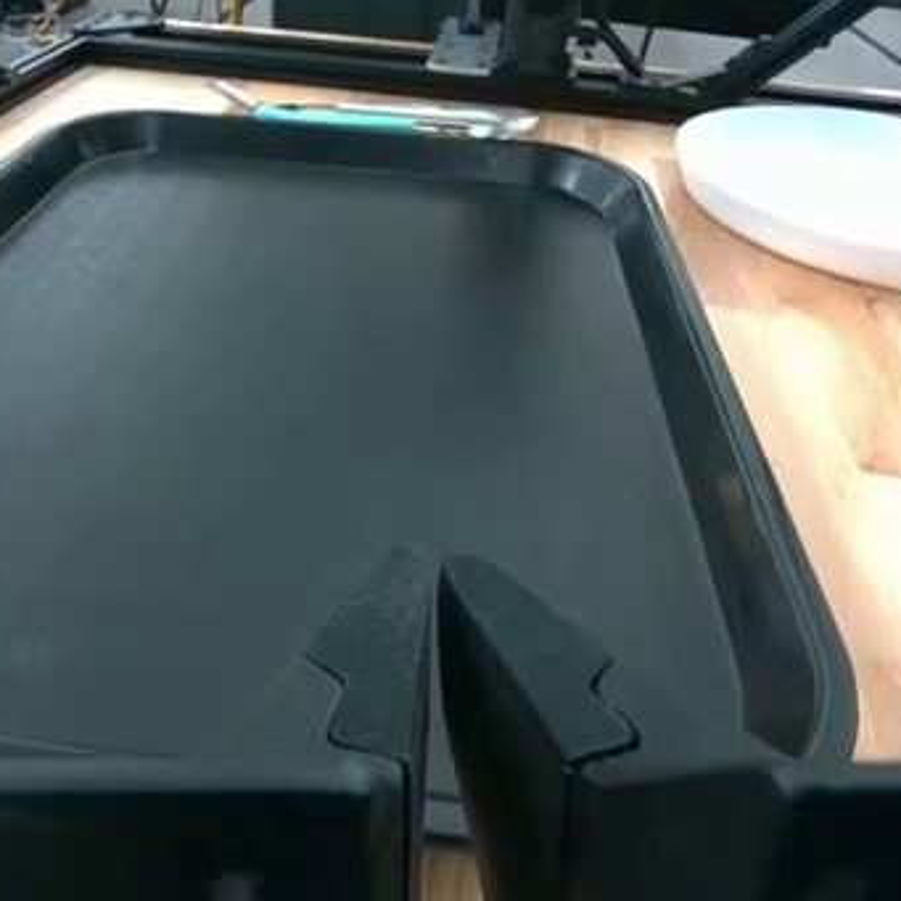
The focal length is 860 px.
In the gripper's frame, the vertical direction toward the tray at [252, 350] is down.
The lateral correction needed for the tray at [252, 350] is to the left.
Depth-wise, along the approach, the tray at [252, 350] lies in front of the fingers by 0.251 m.
